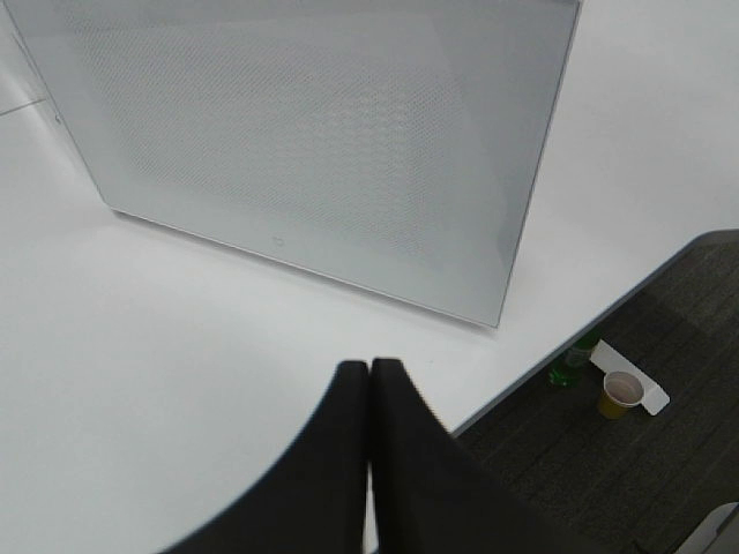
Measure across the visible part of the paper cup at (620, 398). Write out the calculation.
Actual span ≈ 9.3 cm
Edge pixels: (616, 418), (627, 373)
Span in the image = √((627 − 616)² + (418 − 373)²) = 46 px
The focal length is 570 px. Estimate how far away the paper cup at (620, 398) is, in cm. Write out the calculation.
Distance from the camera = focal length × actual span / span in the image = 570 × 9.3 / 46 = 115.2 cm
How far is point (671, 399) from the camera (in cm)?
118.9
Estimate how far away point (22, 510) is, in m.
0.35
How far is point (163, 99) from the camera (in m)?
0.36
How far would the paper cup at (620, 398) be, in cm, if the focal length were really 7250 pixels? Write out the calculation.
Distance from the camera = focal length × actual span / span in the image = 7250 × 9.3 / 46 = 1465.8 cm
